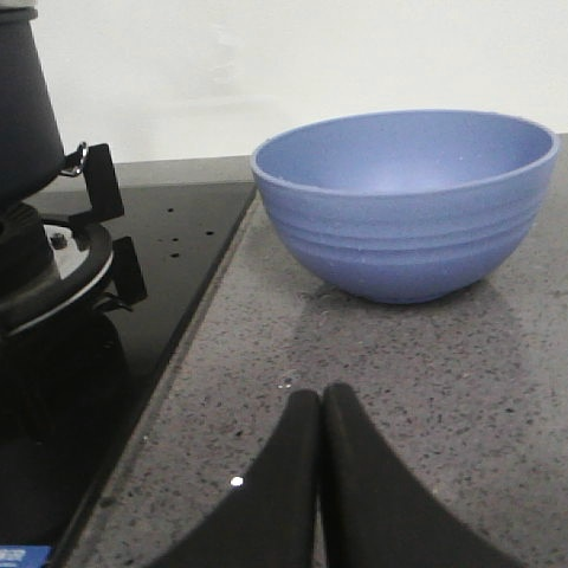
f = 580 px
Does the lighter blue bowl measure less than 8 centimetres from side to side? No.
Find the distance between the lighter blue bowl and the camera. Answer in centimeters. Round it. Leave out the unit. 23
